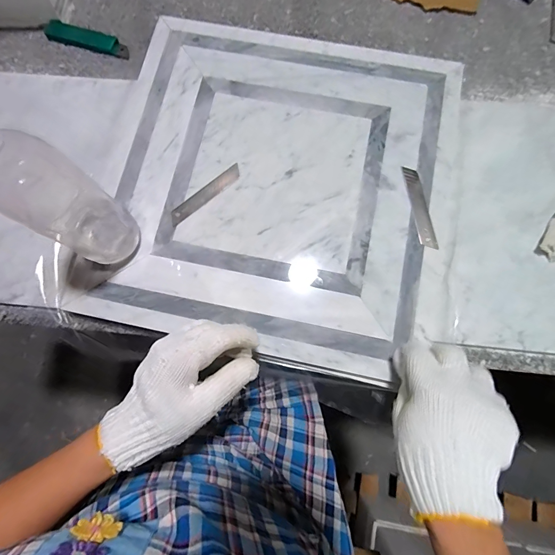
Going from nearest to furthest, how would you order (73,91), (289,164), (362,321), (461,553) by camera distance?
1. (461,553)
2. (362,321)
3. (289,164)
4. (73,91)

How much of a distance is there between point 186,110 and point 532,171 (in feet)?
1.413

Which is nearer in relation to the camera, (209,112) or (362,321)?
(362,321)

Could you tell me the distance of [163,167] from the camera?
0.416 metres

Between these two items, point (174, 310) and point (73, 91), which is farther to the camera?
point (73, 91)

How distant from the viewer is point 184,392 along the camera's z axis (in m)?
0.274

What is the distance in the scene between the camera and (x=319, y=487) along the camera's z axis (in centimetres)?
38.6

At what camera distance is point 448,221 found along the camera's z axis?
406 millimetres

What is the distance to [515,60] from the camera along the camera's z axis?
0.472 m

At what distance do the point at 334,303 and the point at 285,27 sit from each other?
1.317 feet

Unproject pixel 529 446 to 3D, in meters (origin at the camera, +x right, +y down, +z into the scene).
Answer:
(0.861, 0.578, 1.188)

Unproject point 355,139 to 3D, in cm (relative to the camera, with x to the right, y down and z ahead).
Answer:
(9.5, -16.7, 42.2)

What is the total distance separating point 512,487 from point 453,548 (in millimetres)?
1349

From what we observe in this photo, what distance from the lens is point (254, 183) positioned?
40.9 centimetres

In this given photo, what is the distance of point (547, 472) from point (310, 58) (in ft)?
4.899

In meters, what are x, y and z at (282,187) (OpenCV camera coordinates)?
(0.006, -0.106, 0.409)

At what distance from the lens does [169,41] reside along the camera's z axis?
45.8 centimetres

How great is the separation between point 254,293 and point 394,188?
0.671ft

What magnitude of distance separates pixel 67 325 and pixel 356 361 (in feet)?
1.076

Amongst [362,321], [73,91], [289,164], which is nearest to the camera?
[362,321]

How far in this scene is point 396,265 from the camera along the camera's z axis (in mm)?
387

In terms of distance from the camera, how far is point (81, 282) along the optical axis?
1.263ft

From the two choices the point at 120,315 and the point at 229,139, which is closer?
the point at 120,315
